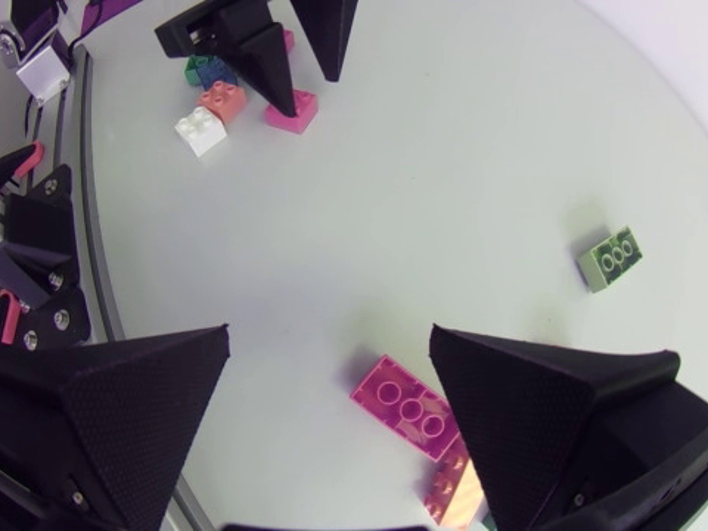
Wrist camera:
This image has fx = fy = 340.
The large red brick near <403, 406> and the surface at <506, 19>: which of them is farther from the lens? the surface at <506, 19>
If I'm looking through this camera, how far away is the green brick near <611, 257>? roughly 0.203 m
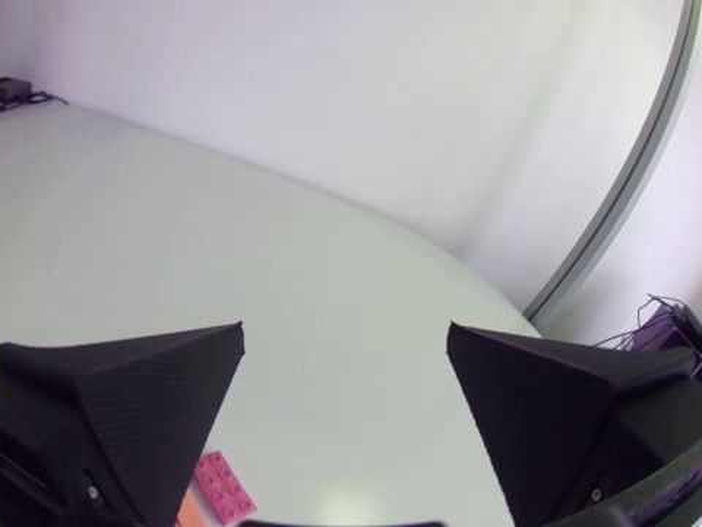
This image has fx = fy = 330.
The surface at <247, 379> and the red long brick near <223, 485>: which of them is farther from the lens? the surface at <247, 379>
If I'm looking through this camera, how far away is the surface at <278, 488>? roughly 0.246 m
